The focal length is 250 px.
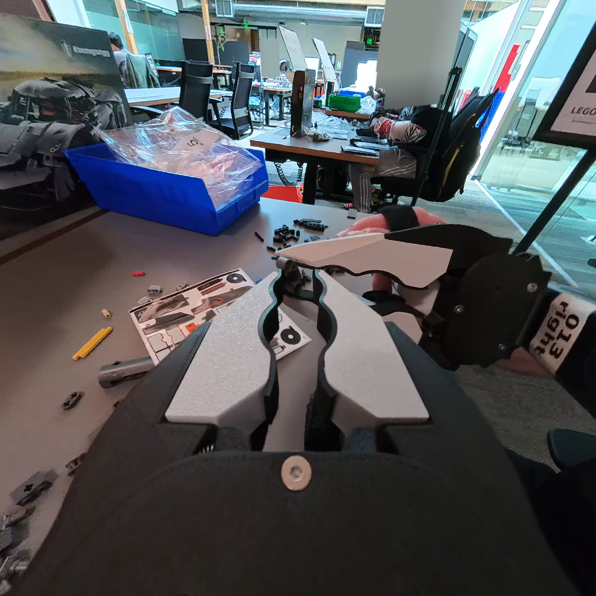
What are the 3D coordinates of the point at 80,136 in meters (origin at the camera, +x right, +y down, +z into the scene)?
(-0.392, -0.292, 0.454)

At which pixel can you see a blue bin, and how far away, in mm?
[154, 190], 417 mm

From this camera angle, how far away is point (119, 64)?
3619 mm

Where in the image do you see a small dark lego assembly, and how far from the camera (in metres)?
(292, 274), 0.146 metres

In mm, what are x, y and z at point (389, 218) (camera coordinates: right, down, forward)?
(62, -54, 170)

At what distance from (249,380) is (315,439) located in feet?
0.563

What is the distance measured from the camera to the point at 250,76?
2732 mm

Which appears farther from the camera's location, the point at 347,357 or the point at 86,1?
the point at 86,1

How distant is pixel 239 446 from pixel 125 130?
24.39 inches

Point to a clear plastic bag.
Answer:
(170,145)

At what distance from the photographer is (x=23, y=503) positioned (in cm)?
16.8

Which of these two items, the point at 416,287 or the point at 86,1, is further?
the point at 86,1

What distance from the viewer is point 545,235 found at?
237.0cm

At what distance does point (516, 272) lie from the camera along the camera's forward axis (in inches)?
5.63

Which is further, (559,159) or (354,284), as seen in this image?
(559,159)

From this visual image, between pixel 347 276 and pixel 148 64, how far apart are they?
5.596 metres

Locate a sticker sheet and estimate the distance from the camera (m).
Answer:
(180, 310), 0.303 m

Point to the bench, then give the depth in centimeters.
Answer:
(193,251), 41.0 centimeters

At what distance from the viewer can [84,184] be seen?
0.483 metres

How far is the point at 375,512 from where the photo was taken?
4.4 centimetres

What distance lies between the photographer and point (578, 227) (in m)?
2.564

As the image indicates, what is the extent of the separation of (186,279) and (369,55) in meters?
6.653
